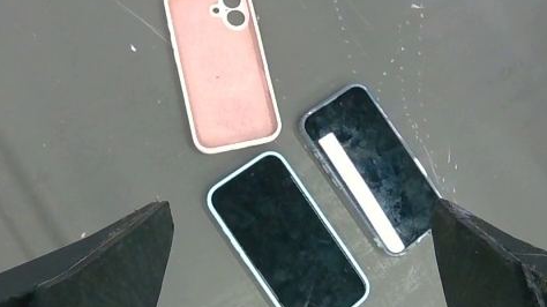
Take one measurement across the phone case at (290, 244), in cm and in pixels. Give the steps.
True size ~ 7.7 cm
Edge pixels: (251, 272), (327, 219)
Apparent size = sqrt((327 - 251)**2 + (272 - 219)**2) = 93 px
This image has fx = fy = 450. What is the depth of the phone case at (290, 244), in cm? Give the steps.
Distance = focal length * true size / apparent size = 450 * 7.7 / 93 = 37.3 cm
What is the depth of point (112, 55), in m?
0.381
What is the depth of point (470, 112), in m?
0.444
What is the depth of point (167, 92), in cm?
38.6
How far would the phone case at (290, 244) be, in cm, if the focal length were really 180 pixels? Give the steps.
Distance = focal length * true size / apparent size = 180 * 7.7 / 93 = 14.9 cm
